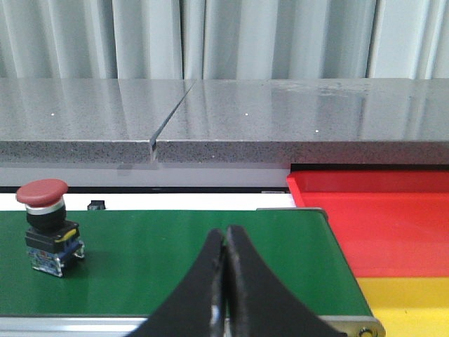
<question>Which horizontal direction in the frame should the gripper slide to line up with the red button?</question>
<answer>left</answer>
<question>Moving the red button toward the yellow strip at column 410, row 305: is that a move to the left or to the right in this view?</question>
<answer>right</answer>
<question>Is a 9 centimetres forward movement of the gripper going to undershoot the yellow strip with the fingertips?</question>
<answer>yep</answer>
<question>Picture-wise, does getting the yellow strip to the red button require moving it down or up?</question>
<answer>up</answer>
